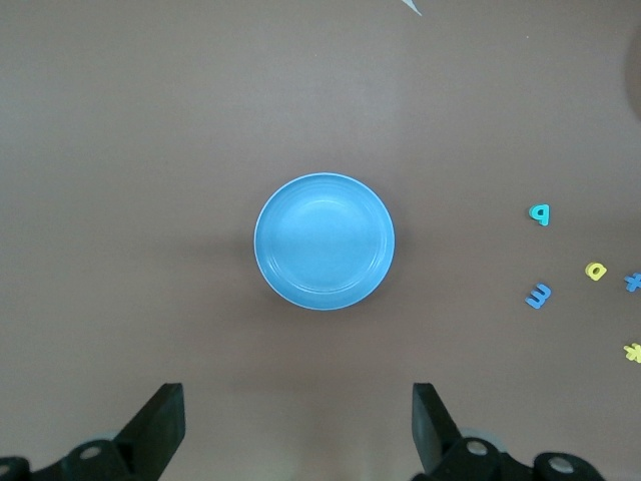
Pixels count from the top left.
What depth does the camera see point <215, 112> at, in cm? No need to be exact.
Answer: 53 centimetres
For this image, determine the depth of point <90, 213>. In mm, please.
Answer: 556 millimetres
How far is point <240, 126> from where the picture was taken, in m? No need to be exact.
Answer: 0.54 metres
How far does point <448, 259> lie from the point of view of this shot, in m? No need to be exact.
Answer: 0.58 metres
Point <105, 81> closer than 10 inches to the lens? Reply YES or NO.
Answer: NO
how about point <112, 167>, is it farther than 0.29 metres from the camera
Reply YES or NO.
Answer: YES
